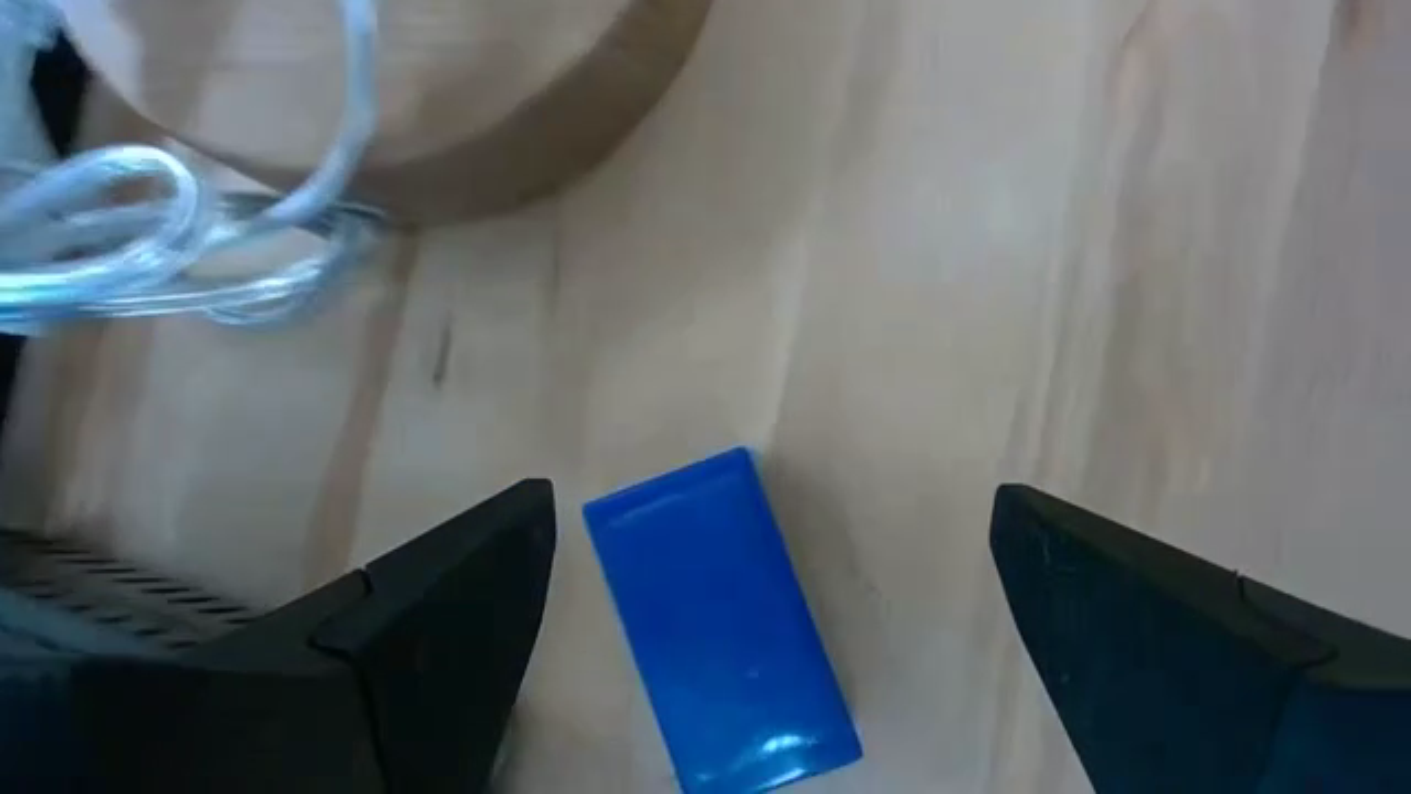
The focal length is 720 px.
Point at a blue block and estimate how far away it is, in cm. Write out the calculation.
Location: (717, 618)
Edge pixels: (636, 662), (806, 600)
Size in pixels = sqrt((806 - 636)**2 + (662 - 600)**2) = 181 px
Physical size ~ 3.4 cm
Distance = focal length * physical size / size in pixels = 720 * 3.4 / 181 = 13.5 cm
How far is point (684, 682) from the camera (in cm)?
13.1
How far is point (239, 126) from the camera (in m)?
0.13
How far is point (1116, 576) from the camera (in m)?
0.08
